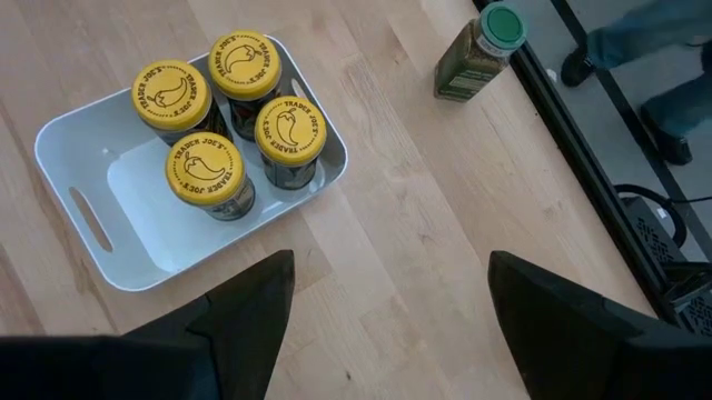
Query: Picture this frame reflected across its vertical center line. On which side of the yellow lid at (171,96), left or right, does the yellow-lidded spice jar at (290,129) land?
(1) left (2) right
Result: 1
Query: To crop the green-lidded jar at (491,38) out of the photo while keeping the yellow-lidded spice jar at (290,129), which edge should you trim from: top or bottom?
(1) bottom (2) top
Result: 2
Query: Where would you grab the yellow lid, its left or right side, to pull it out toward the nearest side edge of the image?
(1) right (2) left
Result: 2
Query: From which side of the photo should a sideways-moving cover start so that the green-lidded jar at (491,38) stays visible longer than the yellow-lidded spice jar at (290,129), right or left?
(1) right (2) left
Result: 2
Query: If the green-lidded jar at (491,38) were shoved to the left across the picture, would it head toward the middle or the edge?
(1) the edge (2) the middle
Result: 2
